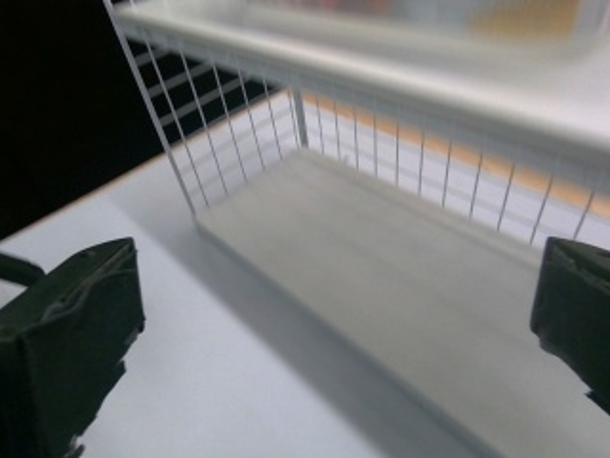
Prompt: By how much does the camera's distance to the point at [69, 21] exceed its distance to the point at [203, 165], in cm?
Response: 55.5 centimetres

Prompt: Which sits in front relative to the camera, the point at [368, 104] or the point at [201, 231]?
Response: The point at [368, 104]

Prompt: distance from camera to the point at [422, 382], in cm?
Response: 25.7 centimetres

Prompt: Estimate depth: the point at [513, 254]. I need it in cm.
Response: 31.8 centimetres

